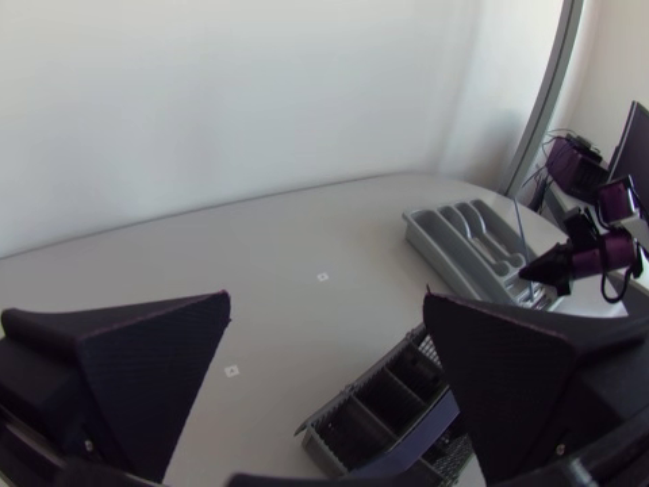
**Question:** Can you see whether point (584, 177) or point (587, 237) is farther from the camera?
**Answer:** point (584, 177)

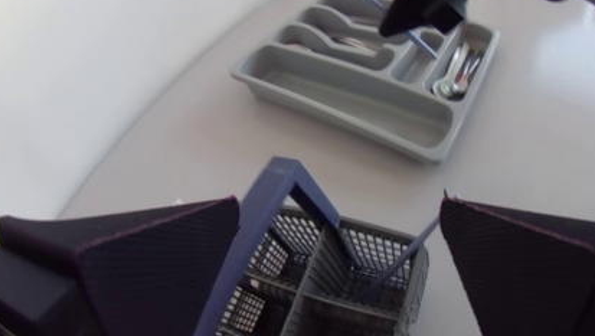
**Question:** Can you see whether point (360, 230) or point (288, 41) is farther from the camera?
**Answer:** point (288, 41)

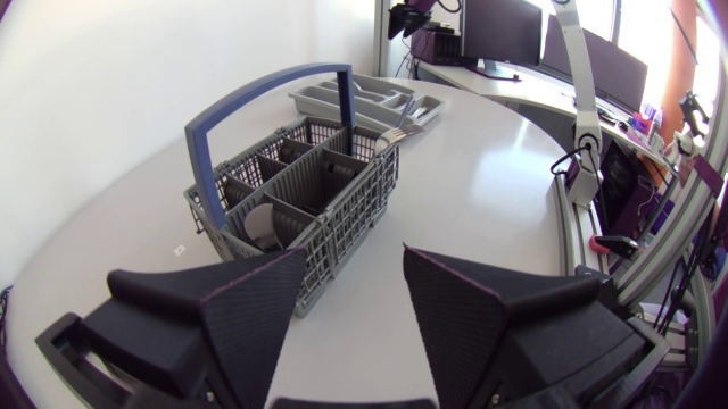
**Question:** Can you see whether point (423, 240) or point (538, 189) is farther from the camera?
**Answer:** point (538, 189)

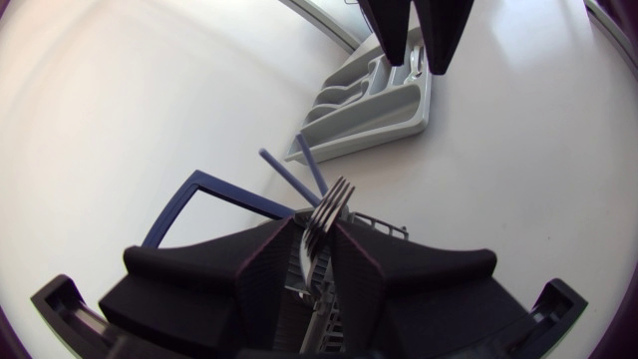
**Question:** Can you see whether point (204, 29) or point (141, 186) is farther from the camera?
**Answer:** point (204, 29)

